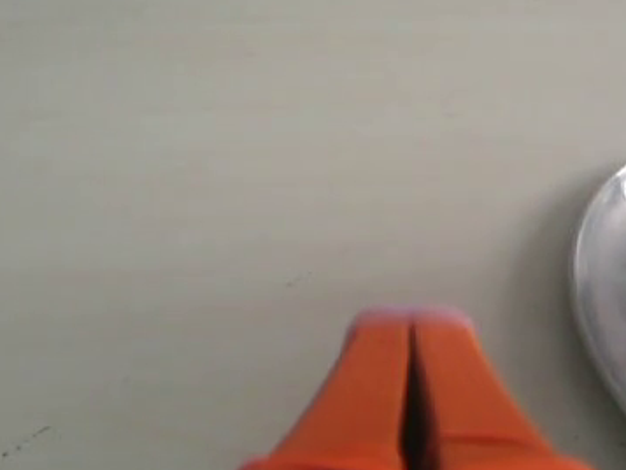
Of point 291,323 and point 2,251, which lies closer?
point 291,323

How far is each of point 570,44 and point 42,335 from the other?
349mm

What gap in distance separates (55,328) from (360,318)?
121 mm

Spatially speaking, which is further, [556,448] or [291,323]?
[291,323]

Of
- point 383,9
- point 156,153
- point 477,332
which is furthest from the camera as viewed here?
point 383,9

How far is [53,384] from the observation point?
1.125 feet

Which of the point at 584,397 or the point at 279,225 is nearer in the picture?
the point at 584,397

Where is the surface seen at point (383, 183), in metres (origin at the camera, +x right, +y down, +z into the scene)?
(0.034, -0.025, 0.424)

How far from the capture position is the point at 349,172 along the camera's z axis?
43.1 centimetres

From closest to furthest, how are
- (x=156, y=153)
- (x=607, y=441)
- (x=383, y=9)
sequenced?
(x=607, y=441), (x=156, y=153), (x=383, y=9)

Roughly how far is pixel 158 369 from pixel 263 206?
102 mm

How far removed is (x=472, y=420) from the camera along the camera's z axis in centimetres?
9.0

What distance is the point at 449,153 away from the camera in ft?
1.443

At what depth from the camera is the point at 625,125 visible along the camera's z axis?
451 millimetres

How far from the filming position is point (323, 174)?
0.431 meters

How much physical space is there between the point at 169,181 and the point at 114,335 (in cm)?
10.0

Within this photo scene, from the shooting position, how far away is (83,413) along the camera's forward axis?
1.089ft

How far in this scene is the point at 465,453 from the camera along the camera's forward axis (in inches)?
3.31

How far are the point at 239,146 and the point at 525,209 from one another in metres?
0.152

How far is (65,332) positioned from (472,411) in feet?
0.966

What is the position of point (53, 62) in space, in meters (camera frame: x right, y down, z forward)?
(-0.154, -0.104, 0.531)

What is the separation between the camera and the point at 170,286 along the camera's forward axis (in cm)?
37.8

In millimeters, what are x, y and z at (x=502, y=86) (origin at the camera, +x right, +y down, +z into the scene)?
(110, -86, 488)
